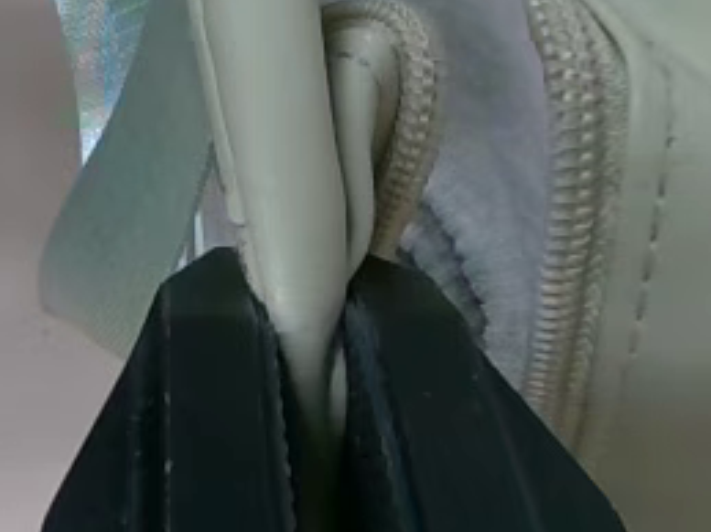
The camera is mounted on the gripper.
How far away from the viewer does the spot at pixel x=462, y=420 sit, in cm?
around 7.2 cm

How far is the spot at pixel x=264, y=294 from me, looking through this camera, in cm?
around 8.0 cm

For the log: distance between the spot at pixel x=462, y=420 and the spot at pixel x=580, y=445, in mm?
around 31 mm

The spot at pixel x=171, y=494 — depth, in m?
around 0.064 m

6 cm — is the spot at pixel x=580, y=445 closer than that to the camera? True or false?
false

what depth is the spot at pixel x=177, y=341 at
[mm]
around 73 mm

